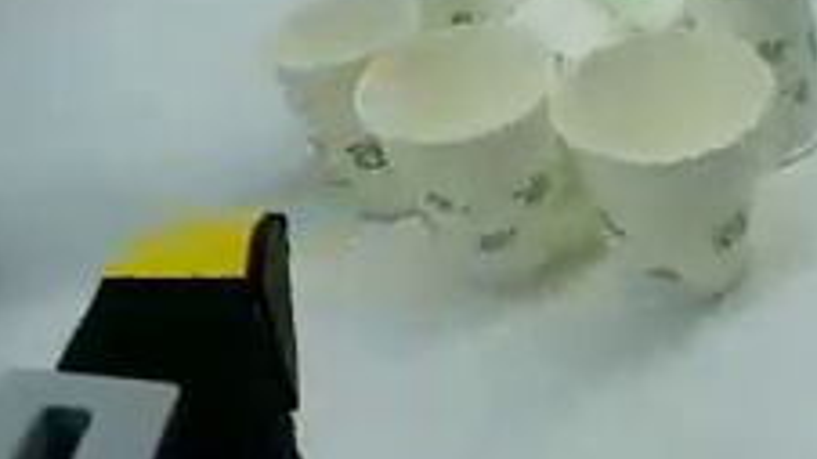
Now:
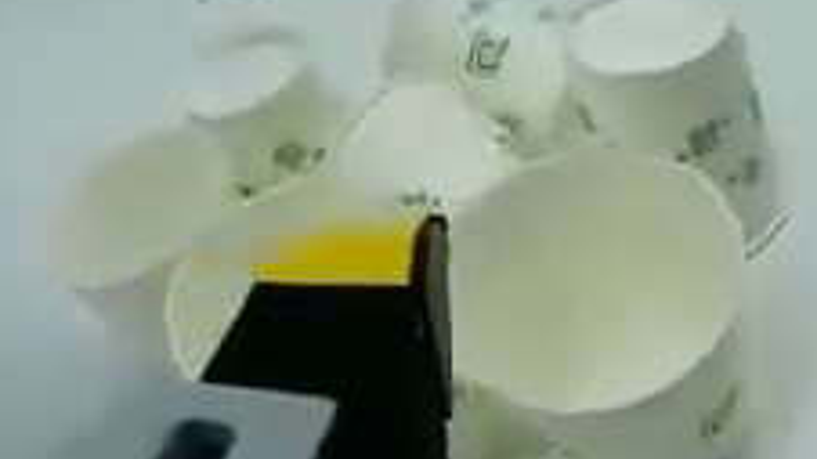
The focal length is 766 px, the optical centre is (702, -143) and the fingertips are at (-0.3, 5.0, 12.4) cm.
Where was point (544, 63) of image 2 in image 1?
out of view
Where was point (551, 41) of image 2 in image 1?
out of view
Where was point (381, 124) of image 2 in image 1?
[530, 12]
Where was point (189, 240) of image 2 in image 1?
[380, 51]
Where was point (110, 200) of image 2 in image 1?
[317, 26]
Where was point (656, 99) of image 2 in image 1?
[738, 13]
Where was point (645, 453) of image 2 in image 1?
[671, 249]
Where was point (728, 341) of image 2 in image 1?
[744, 151]
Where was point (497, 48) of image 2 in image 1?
out of view
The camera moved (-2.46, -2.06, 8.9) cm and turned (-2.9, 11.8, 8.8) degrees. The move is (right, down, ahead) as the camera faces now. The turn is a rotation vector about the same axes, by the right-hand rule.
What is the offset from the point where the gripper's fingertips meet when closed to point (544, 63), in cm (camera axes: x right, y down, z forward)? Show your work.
Match in image 1: out of view, so can't triangulate
Estimated depth ≈ 26.8 cm
Right of the camera ≈ -5.8 cm
Down from the camera ≈ 7.5 cm
From the fingertips = (right, down, depth) - fingertips = (-5.8, 7.5, 26.8) - (-0.3, 5.0, 12.4) = (-5.5, 2.5, 14.4) cm
If I closed now, would that point be between the fingertips? no
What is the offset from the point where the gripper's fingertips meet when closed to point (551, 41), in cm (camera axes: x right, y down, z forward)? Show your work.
Match in image 1: out of view, so can't triangulate
Estimated depth ≈ 27.6 cm
Right of the camera ≈ -5.6 cm
Down from the camera ≈ 6.9 cm
From the fingertips = (right, down, depth) - fingertips = (-5.6, 6.9, 27.6) - (-0.3, 5.0, 12.4) = (-5.3, 1.9, 15.2) cm
If I closed now, would that point be between the fingertips? no
